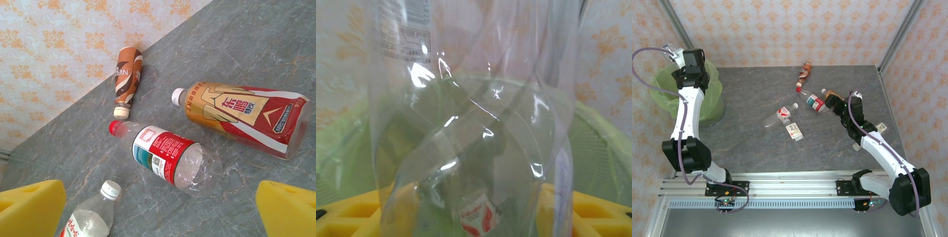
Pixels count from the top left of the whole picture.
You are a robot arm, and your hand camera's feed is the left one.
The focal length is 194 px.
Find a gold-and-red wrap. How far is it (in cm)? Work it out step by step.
Pixel: (242, 116)
Edges: (192, 86), (295, 128)
Size in the image = √((295 - 192)² + (128 - 86)²) = 111 px
Physical size ≈ 13.7 cm
Distance = focal length × physical size / size in the image = 194 × 13.7 / 111 = 23.9 cm
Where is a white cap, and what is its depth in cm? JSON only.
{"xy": [121, 113], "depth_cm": 41.0}
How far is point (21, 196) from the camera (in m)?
0.072
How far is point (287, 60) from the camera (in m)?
0.283
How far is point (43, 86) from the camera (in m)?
0.558
